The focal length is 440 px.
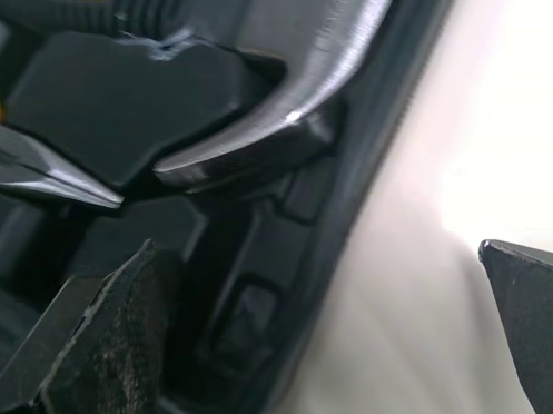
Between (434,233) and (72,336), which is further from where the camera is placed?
(434,233)

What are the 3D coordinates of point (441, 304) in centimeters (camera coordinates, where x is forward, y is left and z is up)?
(10.2, -3.9, -2.3)

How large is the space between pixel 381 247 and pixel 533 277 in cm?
4.0

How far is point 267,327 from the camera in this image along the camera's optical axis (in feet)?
0.33

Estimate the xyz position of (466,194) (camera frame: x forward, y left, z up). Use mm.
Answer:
(108, -48, 3)

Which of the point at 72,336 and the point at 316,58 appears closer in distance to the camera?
the point at 72,336

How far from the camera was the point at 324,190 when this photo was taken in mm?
106

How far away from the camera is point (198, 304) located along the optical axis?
0.342ft

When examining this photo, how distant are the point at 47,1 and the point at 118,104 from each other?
0.162ft

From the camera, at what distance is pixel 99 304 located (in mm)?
68

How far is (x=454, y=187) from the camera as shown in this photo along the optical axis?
11.0cm

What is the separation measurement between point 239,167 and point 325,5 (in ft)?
0.15

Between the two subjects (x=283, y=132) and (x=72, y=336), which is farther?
(x=283, y=132)

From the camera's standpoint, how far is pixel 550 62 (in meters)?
0.11

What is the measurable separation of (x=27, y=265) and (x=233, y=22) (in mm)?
83

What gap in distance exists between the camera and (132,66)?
12.2 centimetres

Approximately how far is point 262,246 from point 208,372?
3.2 centimetres

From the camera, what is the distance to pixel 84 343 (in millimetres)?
61

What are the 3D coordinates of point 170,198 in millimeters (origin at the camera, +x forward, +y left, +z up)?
(110, 26, 2)

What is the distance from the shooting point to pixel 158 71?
0.389 ft
